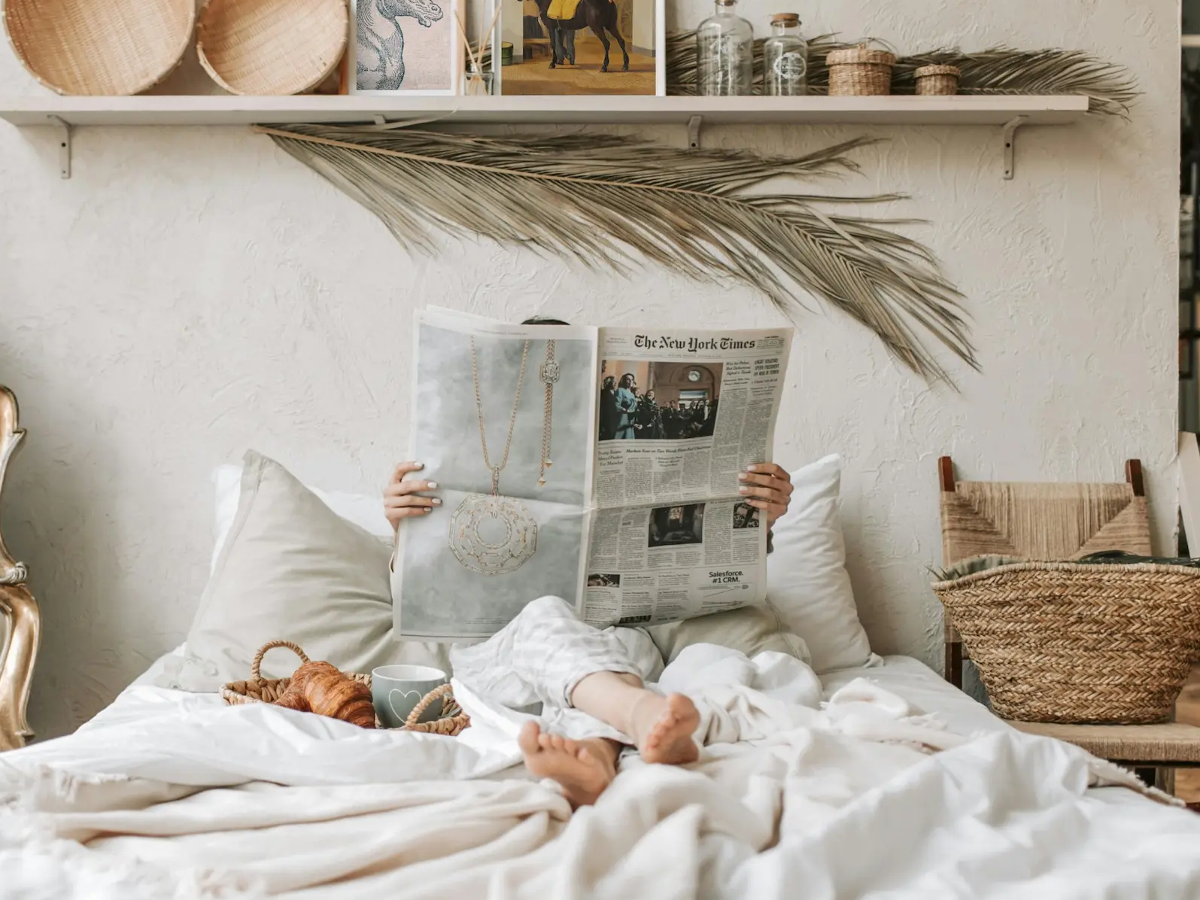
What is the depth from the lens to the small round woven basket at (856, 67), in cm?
226.2
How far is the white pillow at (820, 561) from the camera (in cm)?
220.9
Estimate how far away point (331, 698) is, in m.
1.569
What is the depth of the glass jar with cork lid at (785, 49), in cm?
229.9
